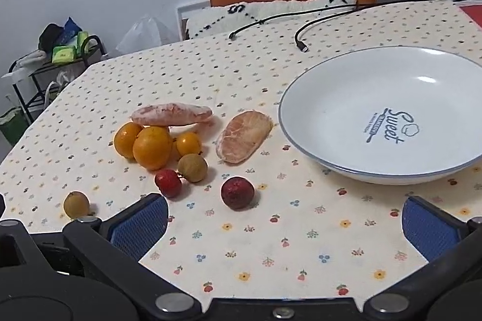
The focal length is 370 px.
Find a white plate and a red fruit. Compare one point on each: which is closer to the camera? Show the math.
White plate: at (380, 114), depth ≈ 34.6 cm
Red fruit: at (168, 180), depth ≈ 29.7 cm
Compare the depths: 29.7 < 34.6
Closer: red fruit
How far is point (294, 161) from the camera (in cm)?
32.0
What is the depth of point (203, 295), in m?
0.218
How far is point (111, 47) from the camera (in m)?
1.924
